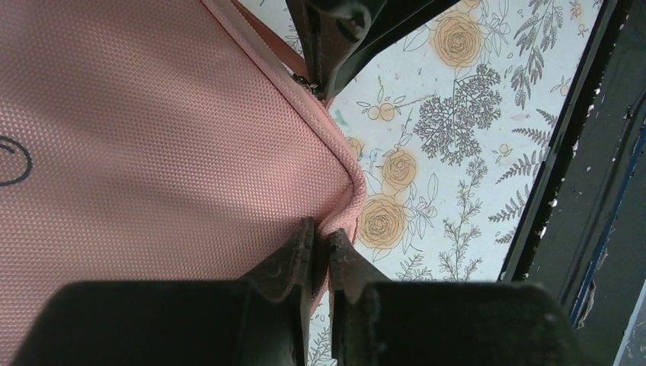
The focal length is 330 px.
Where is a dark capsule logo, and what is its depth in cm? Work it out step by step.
Location: (17, 164)
Opposite edges: (16, 141), (16, 183)
Size in pixels = 183 - 141 = 42 px
Real size: about 1.4 cm
Depth = focal length * real size / size in pixels = 330 * 1.4 / 42 = 11.0 cm
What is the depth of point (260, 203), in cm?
13.7
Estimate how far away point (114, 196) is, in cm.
12.3
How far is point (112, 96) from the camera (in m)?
0.117
